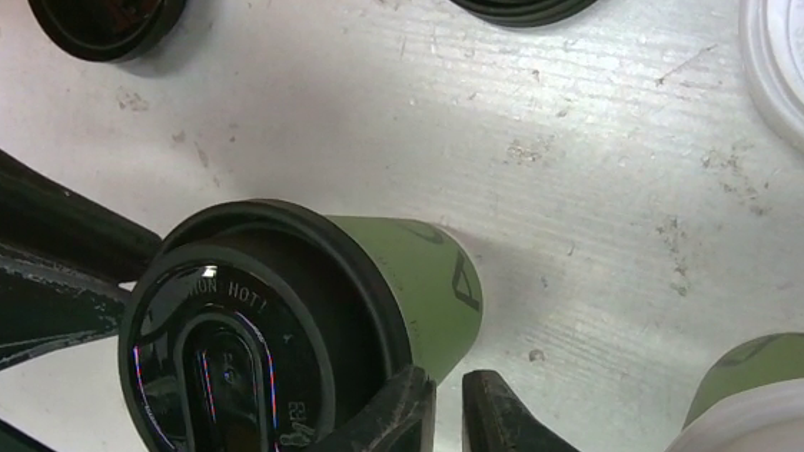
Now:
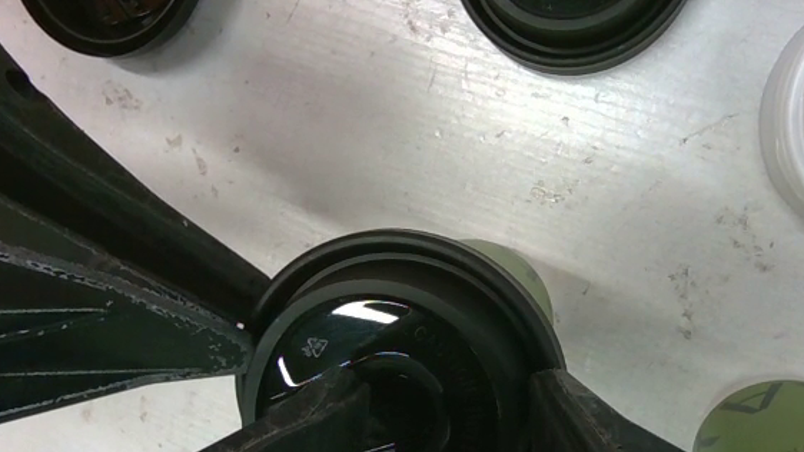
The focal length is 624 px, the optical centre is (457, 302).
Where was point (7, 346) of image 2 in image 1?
moved
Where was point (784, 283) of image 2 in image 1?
[785, 227]
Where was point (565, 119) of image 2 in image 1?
[535, 73]
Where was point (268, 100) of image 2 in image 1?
[256, 88]
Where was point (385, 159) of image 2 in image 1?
[365, 134]
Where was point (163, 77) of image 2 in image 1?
[166, 78]
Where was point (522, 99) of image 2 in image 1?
[491, 57]
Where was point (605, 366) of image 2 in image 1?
[598, 331]
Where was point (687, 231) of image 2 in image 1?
[672, 178]
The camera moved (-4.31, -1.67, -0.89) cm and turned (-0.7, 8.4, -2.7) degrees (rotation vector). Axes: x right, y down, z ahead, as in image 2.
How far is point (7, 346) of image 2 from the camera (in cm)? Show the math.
In image 1: it moved, so can't triangulate
Depth: about 14.7 cm
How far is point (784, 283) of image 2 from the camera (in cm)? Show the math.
In image 1: (785, 227)
Lens distortion: small
With the camera's turn undone = (785, 227) rotated by (0.7, -8.4, 2.7) degrees = (679, 237)
Disparity in x = 679 - 784 = -105 px
Pixels from centre = 679 - 457 = 222 px
Depth = (focal length * move right - pixels from centre * move ahead) / disparity = (624 * (-4.31) - 222 * (-0.89)) / (-105) = (-2689.44 - (-197.58)) / (-105) = -2491.86 / (-105) = 23.7 cm
